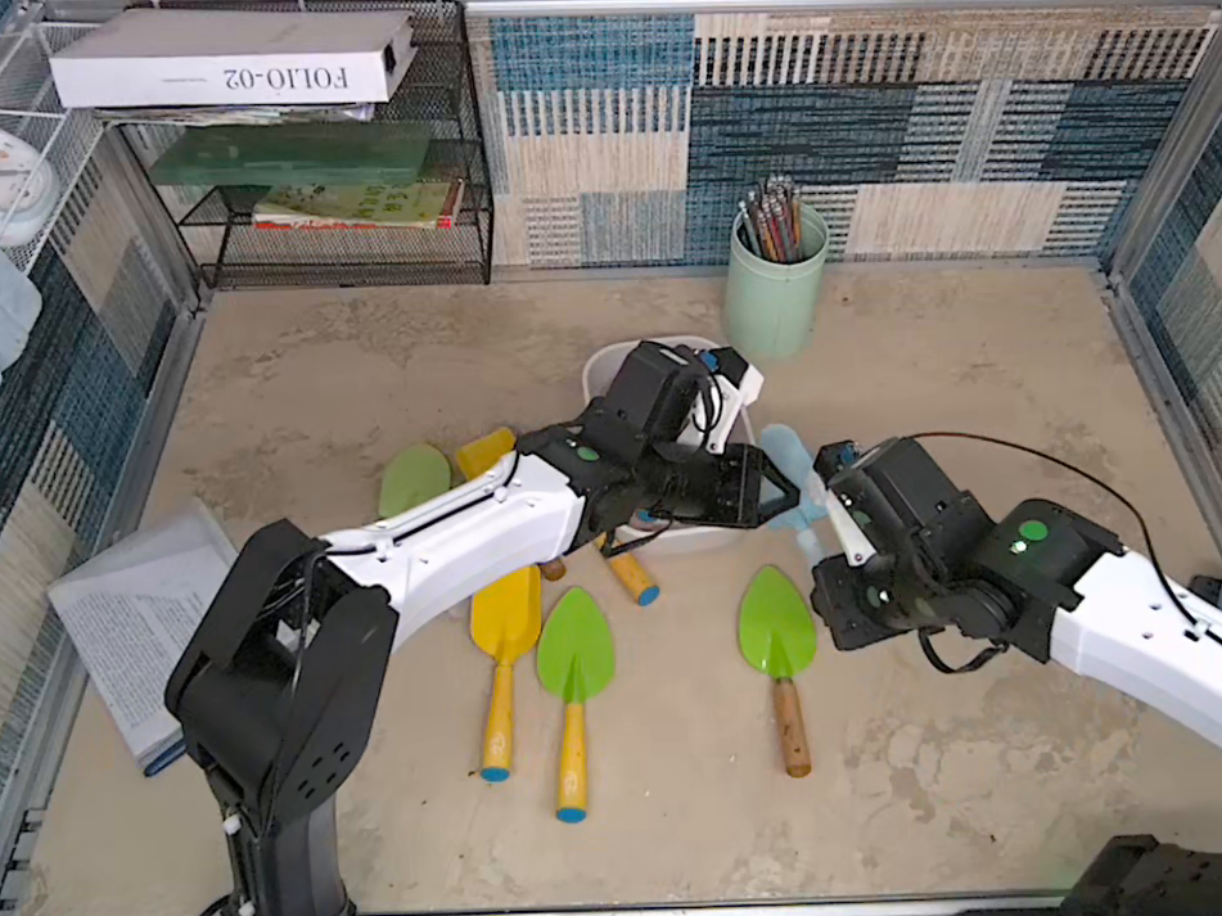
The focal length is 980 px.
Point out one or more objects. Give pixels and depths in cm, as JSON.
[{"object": "green trowel yellow handle", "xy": [576, 653], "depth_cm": 91.8}, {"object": "coloured pencils bundle", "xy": [771, 211], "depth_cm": 104.7}, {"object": "green trowel wooden handle", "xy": [775, 631], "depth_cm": 92.4}, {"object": "mint green pencil cup", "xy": [770, 301], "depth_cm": 108.0}]
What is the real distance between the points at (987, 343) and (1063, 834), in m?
0.543
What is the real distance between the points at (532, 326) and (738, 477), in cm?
48.7
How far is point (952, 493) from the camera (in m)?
0.622
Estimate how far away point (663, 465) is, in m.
0.743
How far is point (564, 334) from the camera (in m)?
1.175
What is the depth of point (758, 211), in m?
1.053
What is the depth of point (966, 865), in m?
0.806
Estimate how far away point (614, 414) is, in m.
0.702
